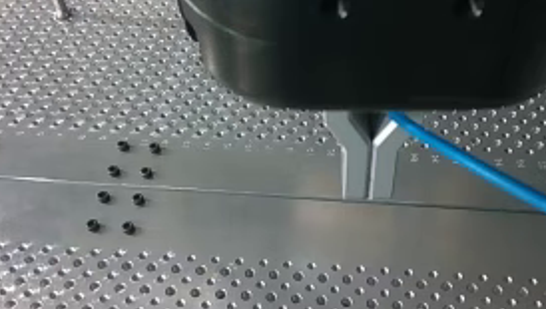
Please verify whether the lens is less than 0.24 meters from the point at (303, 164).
No.
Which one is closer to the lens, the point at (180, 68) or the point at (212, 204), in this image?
The point at (212, 204).
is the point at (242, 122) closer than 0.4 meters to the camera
No.
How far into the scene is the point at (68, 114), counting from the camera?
Approximately 0.621 meters.
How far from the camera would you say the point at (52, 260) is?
Approximately 0.515 meters.
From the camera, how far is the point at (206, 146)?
Approximately 0.587 meters.
